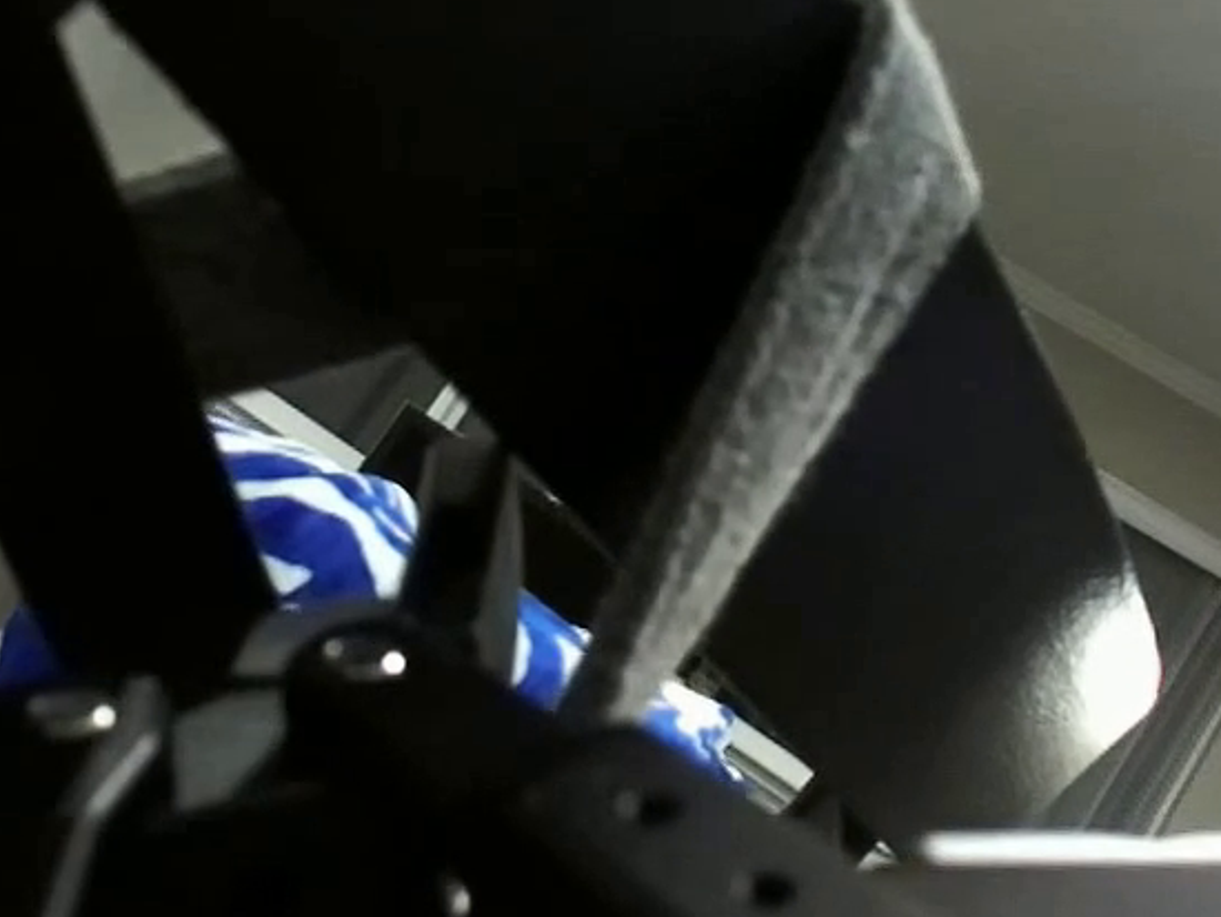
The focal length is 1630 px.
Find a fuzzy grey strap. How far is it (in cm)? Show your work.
Pixel: (815, 318)
Edge pixels: (699, 644), (927, 39)
Size in pixels = sqrt((927 - 699)^2 + (644 - 39)^2) = 647 px
True size: about 6.2 cm
Depth = focal length * true size / size in pixels = 1630 * 6.2 / 647 = 15.6 cm
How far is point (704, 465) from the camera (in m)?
0.15
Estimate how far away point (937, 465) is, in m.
0.19
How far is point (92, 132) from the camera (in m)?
0.13
